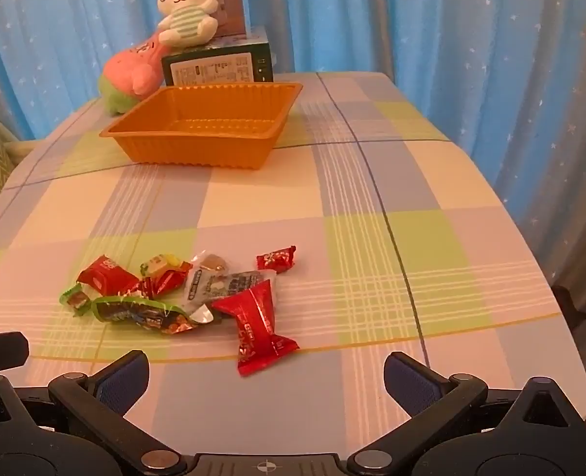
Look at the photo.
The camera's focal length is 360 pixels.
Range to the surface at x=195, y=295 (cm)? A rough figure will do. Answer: Its depth is about 31 centimetres.
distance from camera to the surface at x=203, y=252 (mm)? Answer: 366 millimetres.
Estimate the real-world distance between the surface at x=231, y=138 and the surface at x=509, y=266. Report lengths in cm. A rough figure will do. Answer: It's about 36 centimetres.
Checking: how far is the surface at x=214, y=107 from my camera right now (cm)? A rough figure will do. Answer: I'd say 62 centimetres.
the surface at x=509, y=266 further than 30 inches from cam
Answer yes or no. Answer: no
